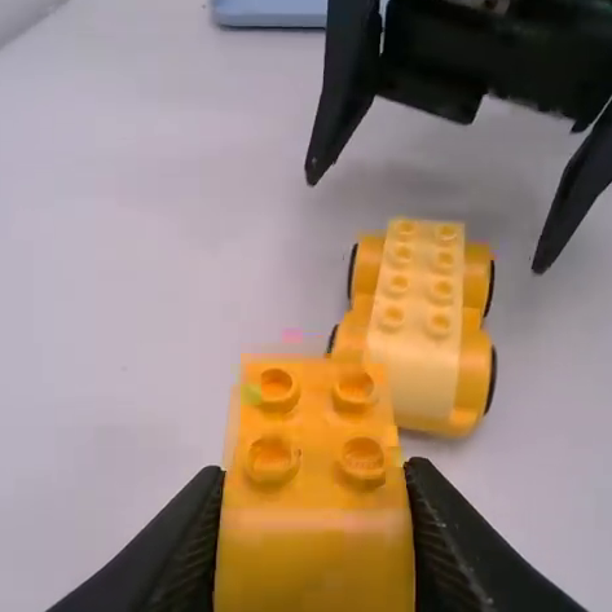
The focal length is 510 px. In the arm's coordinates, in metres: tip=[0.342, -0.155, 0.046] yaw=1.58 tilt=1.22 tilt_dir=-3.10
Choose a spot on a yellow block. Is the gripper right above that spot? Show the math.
Yellow block: pixel (315, 554)
Spot straight below the gripper: (316, 489)
Error right in the picture ≈ 0.001 m
Error up in the picture ≈ -0.014 m
Picture right, in the arm's axes = (cos(yaw), sin(yaw)) = (cos(1.58), sin(1.58)) = (-0.009, 1.000)
Picture up, in the arm's axes = (-sin(yaw), cos(yaw)) = (-1.000, -0.009)
Move = error right * picture right + error up * picture up = 0.001 * (-0.009, 1.000) + (-0.014) * (-1.000, -0.009) = (0.014, 0.001) m
Target = tip + move = (0.342, -0.155) + (0.014, 0.001) = (0.356, -0.154) m
Length of the move = sqrt(0.014^2 + 0.001^2) = 0.014 m
Lined up (within 0.02 m)? 0.014 < 0.02, so yes
